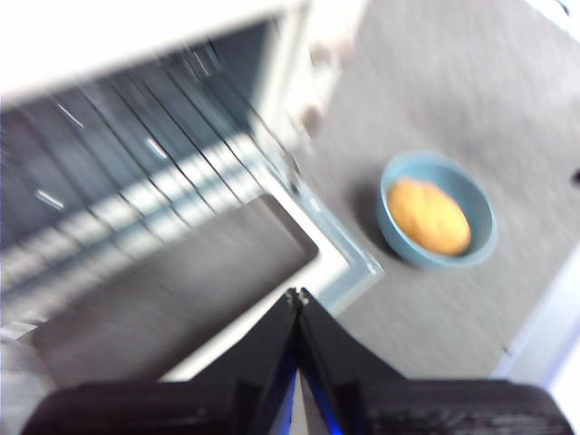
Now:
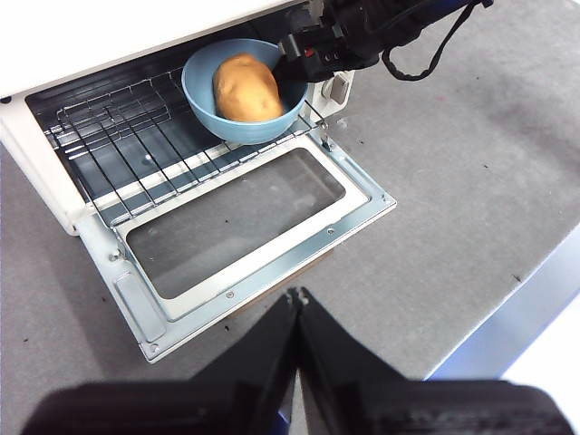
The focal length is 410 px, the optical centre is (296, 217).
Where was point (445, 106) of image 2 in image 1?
[420, 135]
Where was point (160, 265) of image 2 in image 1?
[84, 365]
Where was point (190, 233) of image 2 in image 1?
[124, 314]
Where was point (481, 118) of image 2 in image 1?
[458, 149]
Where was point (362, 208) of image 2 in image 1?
[342, 279]
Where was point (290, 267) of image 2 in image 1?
hidden
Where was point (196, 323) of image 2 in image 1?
out of view
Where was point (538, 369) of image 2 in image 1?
out of view
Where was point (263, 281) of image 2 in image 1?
hidden
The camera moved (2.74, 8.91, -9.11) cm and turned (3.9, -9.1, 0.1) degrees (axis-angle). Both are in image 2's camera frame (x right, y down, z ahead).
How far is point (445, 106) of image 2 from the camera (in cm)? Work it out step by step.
Same point in image 1: (420, 135)
Lens distortion: small
With the camera's turn undone = (420, 135) rotated by (-3.9, 9.1, -0.1) degrees = (493, 159)
Parallax in y = 159 - 106 = 53 px
Pixels from centre = 159 - 217 = -58 px
Depth = (focal length × move down - pixels from centre × move ahead) / parallax = (410 × 8.91 - (-58) × (-9.11)) / 53 = (3653.1 - 528.38) / 53 = 3124.72 / 53 = 59.0 cm
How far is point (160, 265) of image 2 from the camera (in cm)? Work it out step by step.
Same point in image 1: (84, 365)
Lens distortion: small
With the camera's turn undone = (84, 365) rotated by (-3.9, 9.1, -0.1) degrees = (157, 387)
Parallax in y = 387 - 265 = 122 px
Pixels from centre = 387 - 217 = 170 px
Depth = (focal length × move down - pixels from centre × move ahead) / parallax = (410 × 8.91 - 170 × (-9.11)) / 122 = (3653.1 - (-1548.7)) / 122 = 5201.8 / 122 = 42.6 cm
